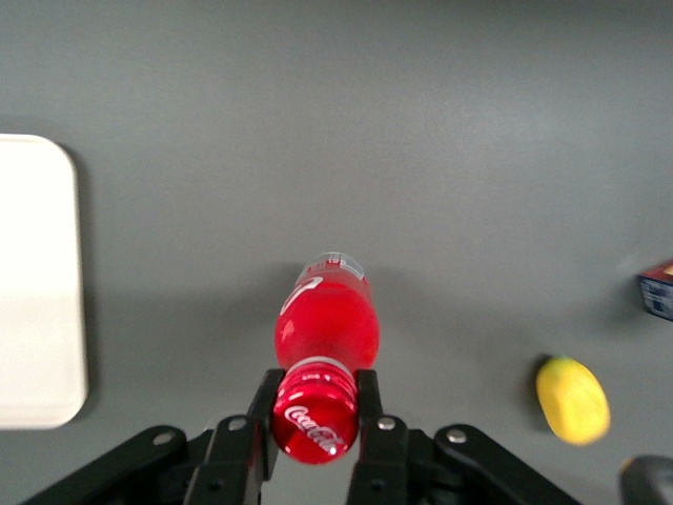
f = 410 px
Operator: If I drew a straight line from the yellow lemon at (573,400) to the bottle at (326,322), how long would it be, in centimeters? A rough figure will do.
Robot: Just about 30 cm.
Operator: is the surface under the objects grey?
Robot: yes, the surface is plain grey.
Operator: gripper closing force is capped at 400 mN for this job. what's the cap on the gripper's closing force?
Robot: 400 mN
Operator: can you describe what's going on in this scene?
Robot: a black gripper is at the bottom of the view with a red coca-cola bottle between its fingers, over a plain grey surface. a white object with rounded corners sits on the left, and a yellow lemon-like object is on the right. part of a small red and dark blue box shows at the right edge.
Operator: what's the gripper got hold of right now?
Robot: it's holding a red coca-cola bottle by the cap end.
